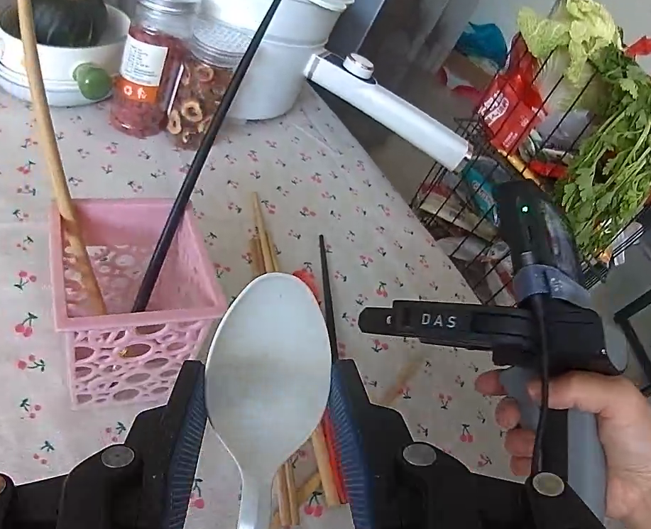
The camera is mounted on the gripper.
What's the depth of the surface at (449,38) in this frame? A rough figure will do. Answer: ~122 centimetres
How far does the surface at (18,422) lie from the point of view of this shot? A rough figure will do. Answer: ~19 centimetres
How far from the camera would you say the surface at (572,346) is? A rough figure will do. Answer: ~19 centimetres
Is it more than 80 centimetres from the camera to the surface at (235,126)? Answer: Nope
